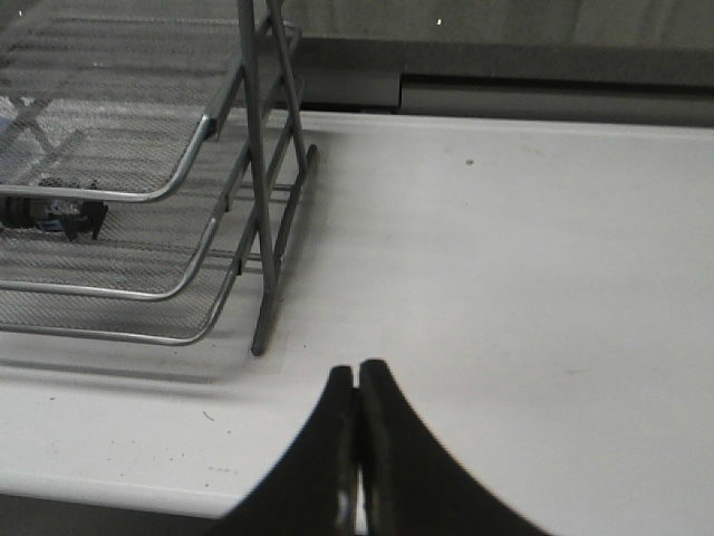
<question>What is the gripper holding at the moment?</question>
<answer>The gripper doesn't appear to be holding anything.</answer>
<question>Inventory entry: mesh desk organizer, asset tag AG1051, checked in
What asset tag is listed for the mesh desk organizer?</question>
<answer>AG1051</answer>
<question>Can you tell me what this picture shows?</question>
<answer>A mostly bare white tabletop with a tiered metal mesh rack on the left, a grey panel behind it, and dark gripper fingers at the bottom.</answer>
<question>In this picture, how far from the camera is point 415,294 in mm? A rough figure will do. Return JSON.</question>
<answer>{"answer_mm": 476}</answer>
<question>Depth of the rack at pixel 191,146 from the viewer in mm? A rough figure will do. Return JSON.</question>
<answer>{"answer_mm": 317}</answer>
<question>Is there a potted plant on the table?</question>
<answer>No, there is no potted plant on the table.</answer>
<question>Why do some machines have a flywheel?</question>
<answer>A flywheel stores rotational energy, which helps keep the machine's speed steady.</answer>
